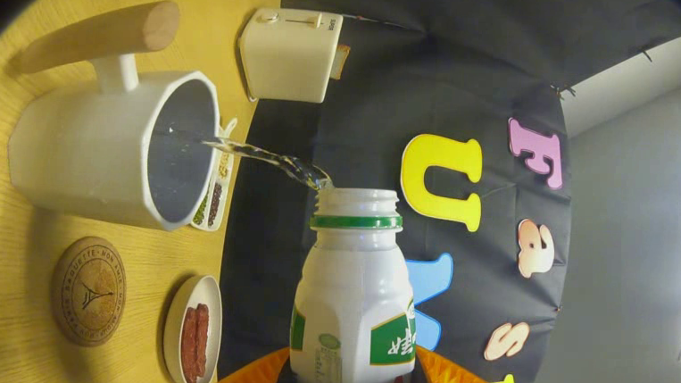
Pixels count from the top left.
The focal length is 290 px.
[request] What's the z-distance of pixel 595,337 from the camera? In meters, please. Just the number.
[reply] 0.869
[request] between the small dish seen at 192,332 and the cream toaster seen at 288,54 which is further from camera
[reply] cream toaster
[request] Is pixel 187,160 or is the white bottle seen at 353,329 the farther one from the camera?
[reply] pixel 187,160
